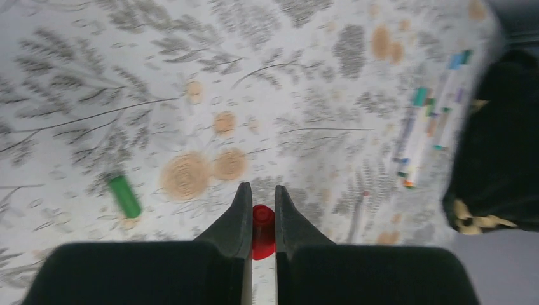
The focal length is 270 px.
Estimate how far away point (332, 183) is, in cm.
34.1
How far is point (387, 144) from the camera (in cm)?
40.0
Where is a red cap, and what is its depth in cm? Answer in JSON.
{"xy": [262, 222], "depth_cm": 11.5}
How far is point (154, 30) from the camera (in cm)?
18.7
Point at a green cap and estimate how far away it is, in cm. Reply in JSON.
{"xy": [124, 196], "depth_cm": 19.0}
